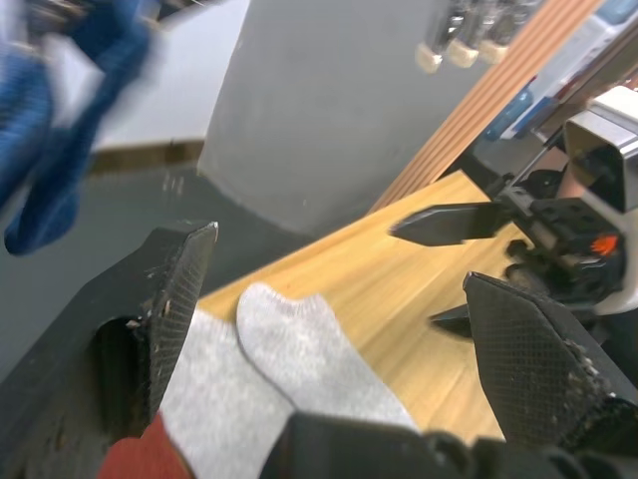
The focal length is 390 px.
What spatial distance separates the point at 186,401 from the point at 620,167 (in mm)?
265

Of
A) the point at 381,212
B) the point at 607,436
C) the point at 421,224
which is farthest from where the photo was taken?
the point at 381,212

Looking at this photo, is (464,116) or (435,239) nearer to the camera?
(435,239)

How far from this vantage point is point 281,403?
0.883ft

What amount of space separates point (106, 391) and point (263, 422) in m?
0.214

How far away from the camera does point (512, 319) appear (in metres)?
0.085

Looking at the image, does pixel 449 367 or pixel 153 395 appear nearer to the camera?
pixel 153 395

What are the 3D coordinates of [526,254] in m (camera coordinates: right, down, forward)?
(0.114, 0.008, 0.209)

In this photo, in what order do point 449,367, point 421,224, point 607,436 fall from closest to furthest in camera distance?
point 607,436 → point 421,224 → point 449,367

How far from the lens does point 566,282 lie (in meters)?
0.192

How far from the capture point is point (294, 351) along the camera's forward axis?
0.304m

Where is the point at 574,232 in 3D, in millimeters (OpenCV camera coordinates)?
(125, -4, 186)

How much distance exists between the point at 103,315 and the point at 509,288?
83 mm

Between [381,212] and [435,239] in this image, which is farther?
[381,212]

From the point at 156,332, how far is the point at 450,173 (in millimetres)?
646

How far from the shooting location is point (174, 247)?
76 mm

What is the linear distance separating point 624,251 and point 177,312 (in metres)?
0.206

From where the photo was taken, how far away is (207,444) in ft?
0.769

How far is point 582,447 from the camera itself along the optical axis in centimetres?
6.3

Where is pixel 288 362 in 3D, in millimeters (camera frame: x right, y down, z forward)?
(-21, 92, 295)

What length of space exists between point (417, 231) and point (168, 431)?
0.617ft

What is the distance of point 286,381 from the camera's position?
11.15 inches

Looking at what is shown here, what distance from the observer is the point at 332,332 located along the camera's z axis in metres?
0.330
